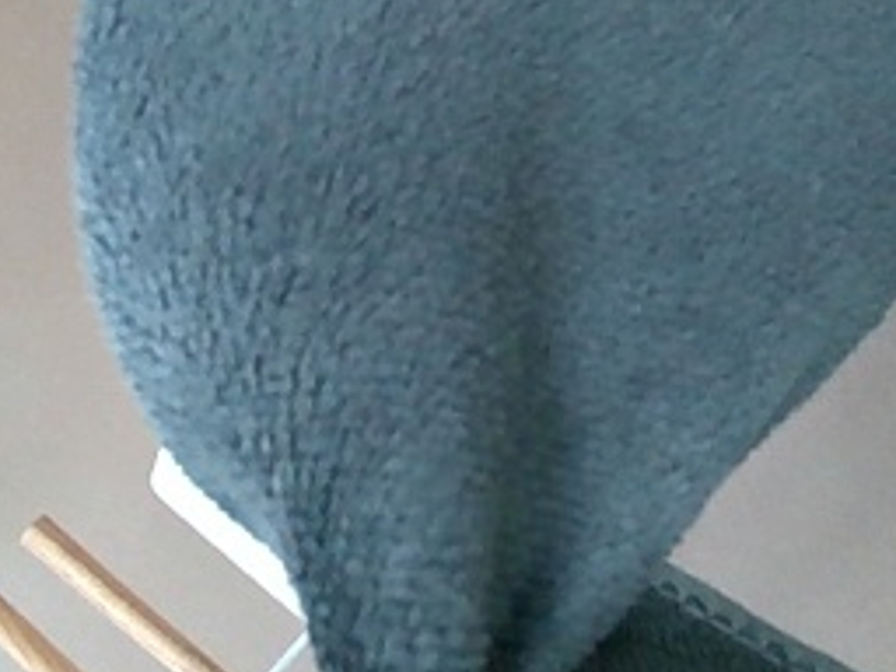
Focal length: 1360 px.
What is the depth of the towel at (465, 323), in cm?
13.1
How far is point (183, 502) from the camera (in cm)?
71.7
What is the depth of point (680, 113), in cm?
13.3
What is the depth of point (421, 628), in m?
0.114
